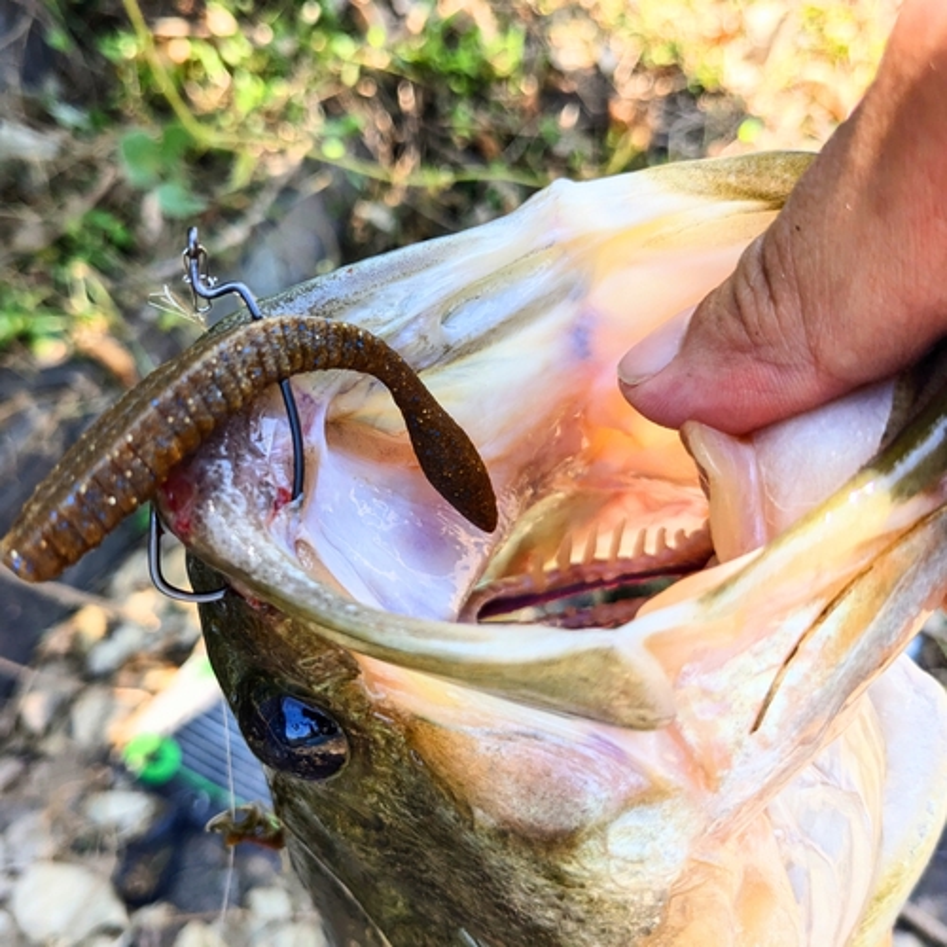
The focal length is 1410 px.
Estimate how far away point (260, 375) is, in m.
0.169
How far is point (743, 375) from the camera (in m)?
0.195
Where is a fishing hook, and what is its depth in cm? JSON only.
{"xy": [296, 428], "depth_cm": 17.8}
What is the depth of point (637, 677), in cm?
16.4
